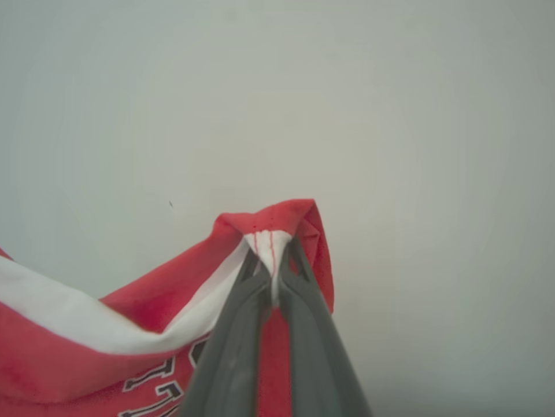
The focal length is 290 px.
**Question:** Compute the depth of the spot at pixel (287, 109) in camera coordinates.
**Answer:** Depth: 0.361 meters.

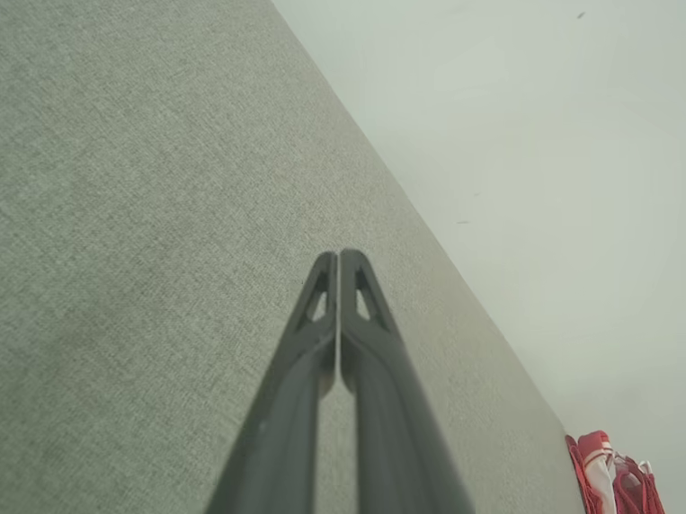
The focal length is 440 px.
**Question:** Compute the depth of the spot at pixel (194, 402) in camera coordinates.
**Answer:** Depth: 0.169 meters.

